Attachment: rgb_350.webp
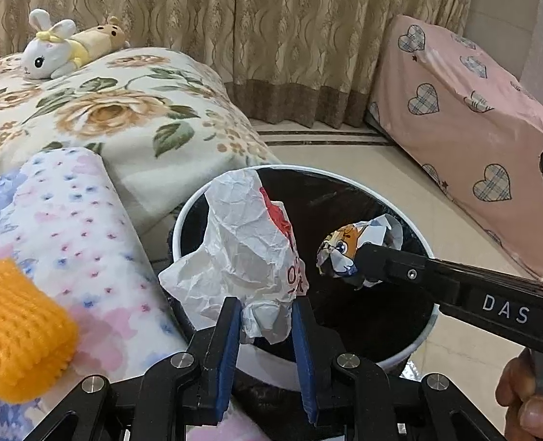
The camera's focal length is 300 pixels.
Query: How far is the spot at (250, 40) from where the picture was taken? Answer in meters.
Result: 1.32 m
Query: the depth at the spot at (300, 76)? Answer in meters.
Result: 1.54 m
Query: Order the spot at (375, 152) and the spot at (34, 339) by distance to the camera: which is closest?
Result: the spot at (34, 339)
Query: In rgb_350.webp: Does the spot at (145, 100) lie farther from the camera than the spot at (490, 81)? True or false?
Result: false
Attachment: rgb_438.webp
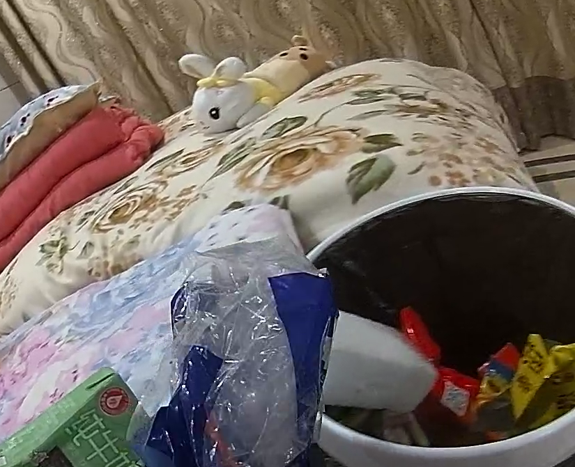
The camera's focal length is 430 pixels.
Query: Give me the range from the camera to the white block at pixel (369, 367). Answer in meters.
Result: 0.20 m
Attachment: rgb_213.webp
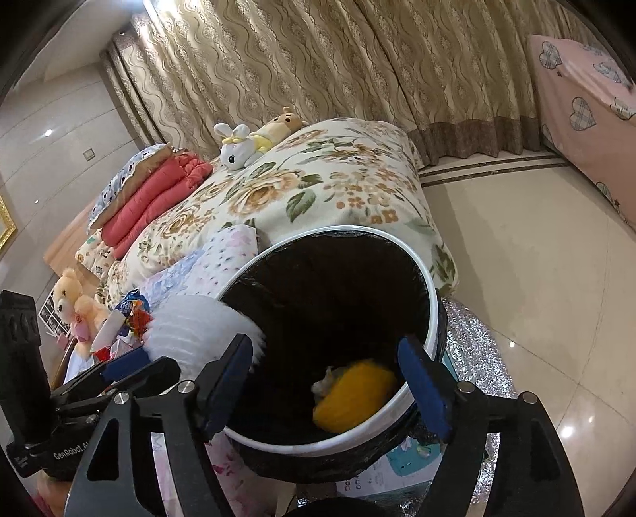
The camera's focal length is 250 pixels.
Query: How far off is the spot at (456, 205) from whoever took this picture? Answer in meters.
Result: 0.98 m
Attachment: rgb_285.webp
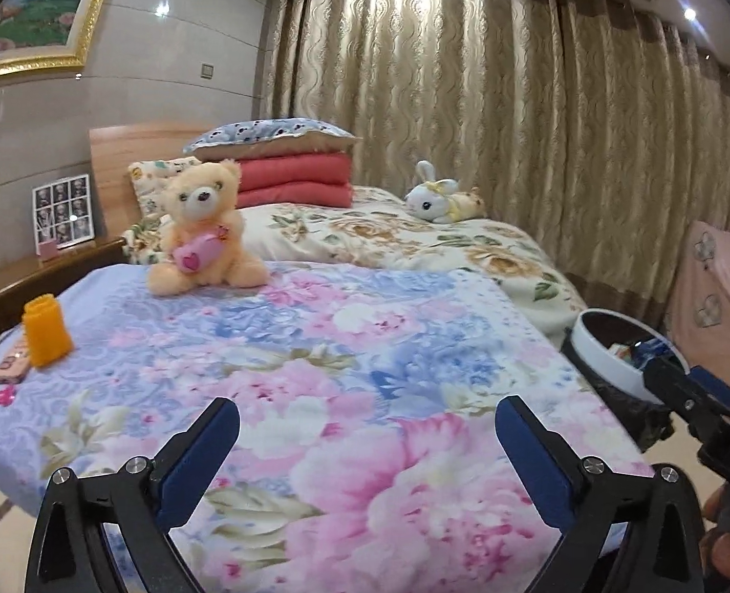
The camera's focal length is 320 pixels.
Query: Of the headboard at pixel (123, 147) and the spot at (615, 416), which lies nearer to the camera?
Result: the spot at (615, 416)
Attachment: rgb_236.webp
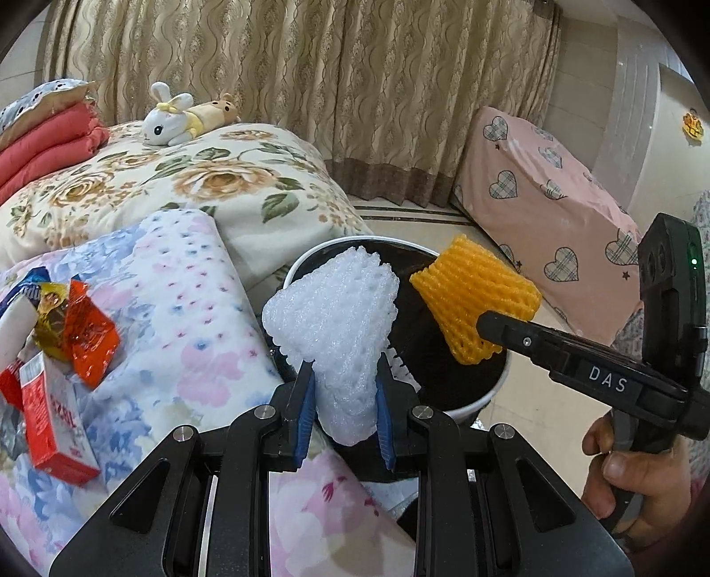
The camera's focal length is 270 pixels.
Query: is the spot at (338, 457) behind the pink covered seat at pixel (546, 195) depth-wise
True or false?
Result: false
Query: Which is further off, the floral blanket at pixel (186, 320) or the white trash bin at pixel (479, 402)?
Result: the floral blanket
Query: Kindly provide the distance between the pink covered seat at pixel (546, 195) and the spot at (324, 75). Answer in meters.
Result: 1.29 m
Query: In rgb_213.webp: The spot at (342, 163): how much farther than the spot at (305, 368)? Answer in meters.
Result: 0.20 m
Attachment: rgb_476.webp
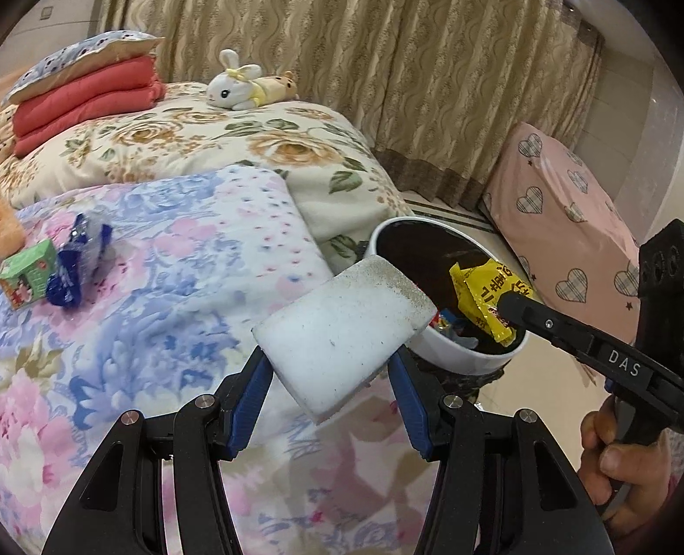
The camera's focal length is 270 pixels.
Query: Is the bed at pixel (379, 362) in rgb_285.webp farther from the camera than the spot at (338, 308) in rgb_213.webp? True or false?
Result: true
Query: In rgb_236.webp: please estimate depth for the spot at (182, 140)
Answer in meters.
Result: 0.57 m
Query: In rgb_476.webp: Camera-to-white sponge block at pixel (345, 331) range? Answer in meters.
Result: 0.11 m
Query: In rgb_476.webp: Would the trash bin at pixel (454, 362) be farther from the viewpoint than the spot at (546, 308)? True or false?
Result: true
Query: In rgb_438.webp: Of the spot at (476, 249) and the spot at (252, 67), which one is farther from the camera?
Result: the spot at (252, 67)
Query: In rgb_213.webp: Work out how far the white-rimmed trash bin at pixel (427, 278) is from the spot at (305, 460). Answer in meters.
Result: 0.15 m
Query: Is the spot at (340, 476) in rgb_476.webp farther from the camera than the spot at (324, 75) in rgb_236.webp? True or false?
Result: false
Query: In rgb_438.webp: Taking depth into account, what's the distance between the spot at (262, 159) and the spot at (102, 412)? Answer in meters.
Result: 0.46 m
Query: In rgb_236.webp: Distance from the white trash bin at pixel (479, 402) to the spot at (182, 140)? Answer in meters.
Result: 0.82 m
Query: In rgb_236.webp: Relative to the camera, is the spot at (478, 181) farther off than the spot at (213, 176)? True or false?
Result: true
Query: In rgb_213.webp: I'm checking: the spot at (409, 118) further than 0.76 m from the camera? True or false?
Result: true
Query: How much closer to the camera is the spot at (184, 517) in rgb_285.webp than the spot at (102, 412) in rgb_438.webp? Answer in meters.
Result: 0.10 m
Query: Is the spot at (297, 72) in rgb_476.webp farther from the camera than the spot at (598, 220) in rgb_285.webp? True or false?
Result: false
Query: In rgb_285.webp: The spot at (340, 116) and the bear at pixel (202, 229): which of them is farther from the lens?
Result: the spot at (340, 116)
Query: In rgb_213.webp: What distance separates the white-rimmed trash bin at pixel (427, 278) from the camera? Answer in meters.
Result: 0.15 m
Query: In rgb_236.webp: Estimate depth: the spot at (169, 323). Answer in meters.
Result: 0.20 m
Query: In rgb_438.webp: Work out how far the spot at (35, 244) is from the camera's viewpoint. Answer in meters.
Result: 0.85 m
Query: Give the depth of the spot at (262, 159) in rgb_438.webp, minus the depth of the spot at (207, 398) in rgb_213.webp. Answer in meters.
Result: 0.51 m
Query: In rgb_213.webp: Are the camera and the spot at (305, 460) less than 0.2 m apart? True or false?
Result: true
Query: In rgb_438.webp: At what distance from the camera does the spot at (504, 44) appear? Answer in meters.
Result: 1.25 m
